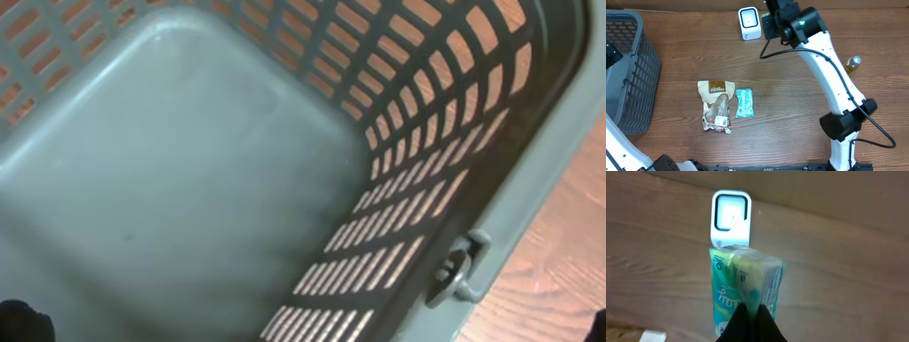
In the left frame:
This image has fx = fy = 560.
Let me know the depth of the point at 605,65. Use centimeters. It's 20.1 cm away.
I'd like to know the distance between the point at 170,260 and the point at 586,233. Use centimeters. About 36.0 cm apart.
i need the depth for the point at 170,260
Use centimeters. It's roughly 42.6 cm from the lens.
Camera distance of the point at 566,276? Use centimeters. It's 48.8 cm away.
